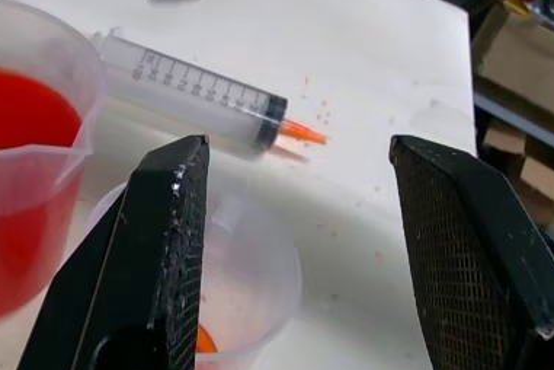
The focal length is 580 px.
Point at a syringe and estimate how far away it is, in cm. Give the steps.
Pixel: (215, 104)
Edges: (194, 126), (215, 73)
Size in the image = √((215 − 194)² + (126 − 73)²) = 57 px
Physical size ≈ 3.7 cm
Distance from the camera = focal length × physical size ÷ size in the image = 580 × 3.7 ÷ 57 = 37.6 cm
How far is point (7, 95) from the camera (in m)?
0.246
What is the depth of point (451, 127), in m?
0.489
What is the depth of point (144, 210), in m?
0.072
